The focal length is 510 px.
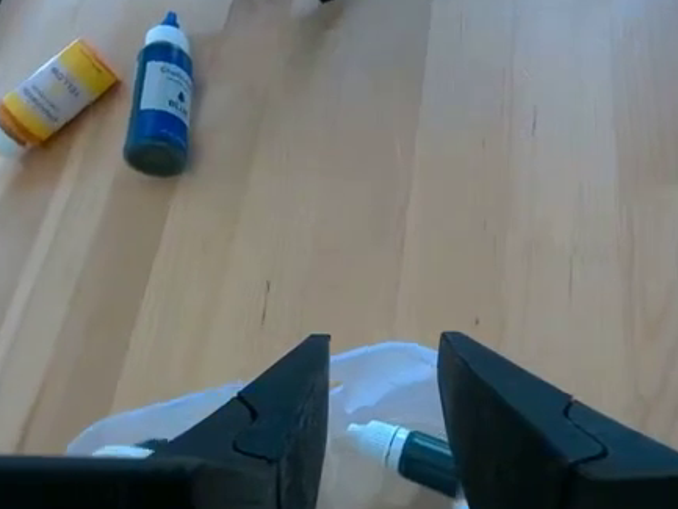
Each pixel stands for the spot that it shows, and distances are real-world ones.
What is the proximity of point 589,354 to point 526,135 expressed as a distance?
0.112 meters

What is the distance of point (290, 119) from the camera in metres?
0.302

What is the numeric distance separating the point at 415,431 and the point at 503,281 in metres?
0.079

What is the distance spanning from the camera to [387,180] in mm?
268

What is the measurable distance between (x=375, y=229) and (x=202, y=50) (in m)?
0.191

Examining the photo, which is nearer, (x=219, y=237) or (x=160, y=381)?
(x=160, y=381)

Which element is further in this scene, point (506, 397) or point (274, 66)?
point (274, 66)

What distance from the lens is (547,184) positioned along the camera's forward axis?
0.245m

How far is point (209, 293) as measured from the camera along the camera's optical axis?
0.268m

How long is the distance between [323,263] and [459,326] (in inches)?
2.91

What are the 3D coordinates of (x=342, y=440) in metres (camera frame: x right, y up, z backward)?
(0.001, -0.082, -0.221)

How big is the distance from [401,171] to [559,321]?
0.107 metres

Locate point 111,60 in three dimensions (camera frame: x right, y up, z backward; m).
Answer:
(-0.168, 0.143, -0.370)

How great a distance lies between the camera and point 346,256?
10.09 inches

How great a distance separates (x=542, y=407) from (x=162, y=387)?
0.726 ft

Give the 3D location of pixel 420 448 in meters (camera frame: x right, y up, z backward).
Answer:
(0.031, -0.074, -0.193)

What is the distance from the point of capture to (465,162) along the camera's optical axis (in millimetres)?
261

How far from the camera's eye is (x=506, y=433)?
0.072 m

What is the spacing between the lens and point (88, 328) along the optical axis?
0.278 m

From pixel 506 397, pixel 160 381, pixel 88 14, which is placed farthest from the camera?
pixel 88 14

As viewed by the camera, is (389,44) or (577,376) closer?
(577,376)

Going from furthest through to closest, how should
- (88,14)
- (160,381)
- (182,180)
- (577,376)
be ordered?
(88,14)
(182,180)
(160,381)
(577,376)

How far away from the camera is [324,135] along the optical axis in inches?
11.46
